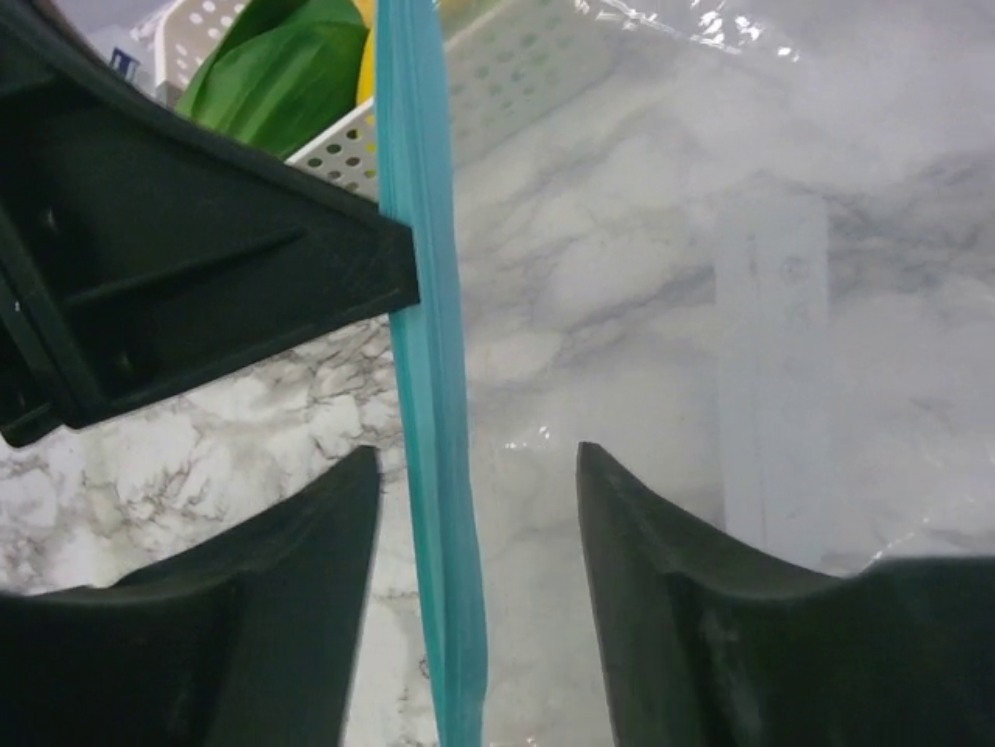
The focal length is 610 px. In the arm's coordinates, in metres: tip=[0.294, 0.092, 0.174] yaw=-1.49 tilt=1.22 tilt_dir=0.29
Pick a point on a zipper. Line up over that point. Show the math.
Zipper: pixel (423, 358)
Where the gripper would land: (661, 502)
Offset right in the image ≈ -0.006 m
Offset up in the image ≈ 0.023 m
Image right, in the arm's axes = (cos(yaw), sin(yaw)) = (cos(-1.49), sin(-1.49)) = (0.081, -0.997)
Image up, in the arm's axes = (-sin(yaw), cos(yaw)) = (0.997, 0.081)
Move = offset right × image right + offset up × image up = -0.006 × (0.081, -0.997) + 0.023 × (0.997, 0.081) = (0.022, 0.008) m
Target = tip + move = (0.294, 0.092) + (0.022, 0.008) = (0.316, 0.100) m
Distance to move = √(0.022² + 0.008²) = 0.023 m
Lined up already (within 0.02 m)? 0.023 ≥ 0.02, so no
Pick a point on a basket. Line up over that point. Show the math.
Basket: pixel (513, 80)
Where the gripper would land: (661, 502)
Offset right in the image ≈ -0.046 m
Offset up in the image ≈ 0.222 m
Image right, in the arm's axes = (cos(yaw), sin(yaw)) = (cos(-1.49), sin(-1.49)) = (0.081, -0.997)
Image up, in the arm's axes = (-sin(yaw), cos(yaw)) = (0.997, 0.081)
Move = offset right × image right + offset up × image up = -0.046 × (0.081, -0.997) + 0.222 × (0.997, 0.081) = (0.218, 0.064) m
Target = tip + move = (0.294, 0.092) + (0.218, 0.064) = (0.512, 0.156) m
Distance to move = √(0.218² + 0.064²) = 0.227 m
Lined up already (within 0.02 m)? 0.227 ≥ 0.02, so no
